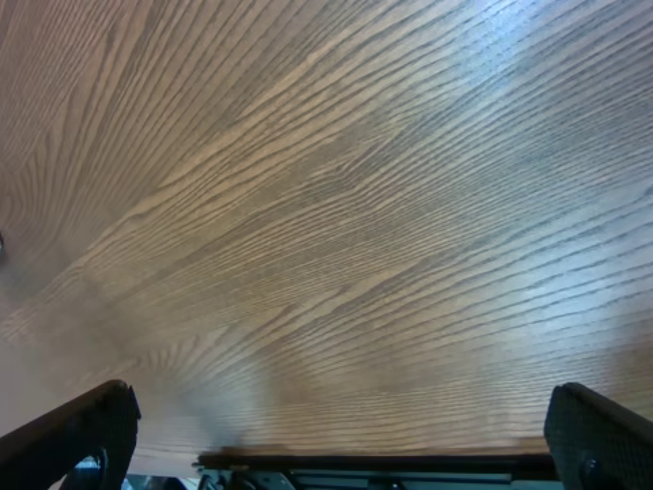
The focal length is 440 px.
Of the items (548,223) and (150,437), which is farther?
(150,437)

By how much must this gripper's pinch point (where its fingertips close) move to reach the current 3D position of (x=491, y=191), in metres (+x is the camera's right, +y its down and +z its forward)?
(0.102, -0.068, 0.180)

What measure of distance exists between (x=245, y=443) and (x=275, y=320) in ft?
0.932

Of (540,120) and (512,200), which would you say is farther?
(512,200)

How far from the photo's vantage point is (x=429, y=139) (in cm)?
27.9

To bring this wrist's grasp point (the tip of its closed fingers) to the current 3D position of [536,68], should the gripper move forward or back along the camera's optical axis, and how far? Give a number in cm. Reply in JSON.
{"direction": "forward", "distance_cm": 13.5}

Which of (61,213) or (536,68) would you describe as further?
(61,213)

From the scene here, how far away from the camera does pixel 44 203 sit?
0.570 meters

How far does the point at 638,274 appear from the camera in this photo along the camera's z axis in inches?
10.05

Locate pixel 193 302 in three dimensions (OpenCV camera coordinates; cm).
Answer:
(-15.2, 6.6, 51.3)

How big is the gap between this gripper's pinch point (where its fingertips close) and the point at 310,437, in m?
0.486

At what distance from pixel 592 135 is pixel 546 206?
48 mm

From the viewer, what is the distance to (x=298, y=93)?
1.014 feet

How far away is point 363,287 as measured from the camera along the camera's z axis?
1.216ft

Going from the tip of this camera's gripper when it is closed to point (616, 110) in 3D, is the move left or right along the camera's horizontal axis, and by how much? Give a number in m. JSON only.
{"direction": "right", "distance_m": 0.147}

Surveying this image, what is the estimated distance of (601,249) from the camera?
259mm

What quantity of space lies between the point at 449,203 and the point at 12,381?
104.7 centimetres

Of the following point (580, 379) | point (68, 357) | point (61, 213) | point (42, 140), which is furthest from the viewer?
point (68, 357)

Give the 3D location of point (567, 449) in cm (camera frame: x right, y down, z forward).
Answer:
(4.9, 4.1, 8.6)

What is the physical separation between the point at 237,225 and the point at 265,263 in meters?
0.044

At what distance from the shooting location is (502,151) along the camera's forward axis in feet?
0.852

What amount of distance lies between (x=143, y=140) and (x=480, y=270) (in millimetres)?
320

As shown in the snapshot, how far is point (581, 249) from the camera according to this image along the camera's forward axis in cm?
26.5

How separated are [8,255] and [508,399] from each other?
0.753 m

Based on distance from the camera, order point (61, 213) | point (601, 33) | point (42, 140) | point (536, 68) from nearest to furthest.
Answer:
point (601, 33) → point (536, 68) → point (42, 140) → point (61, 213)

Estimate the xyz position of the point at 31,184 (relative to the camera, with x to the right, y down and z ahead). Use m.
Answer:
(-0.369, -0.076, 0.562)

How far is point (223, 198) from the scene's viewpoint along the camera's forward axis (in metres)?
0.400
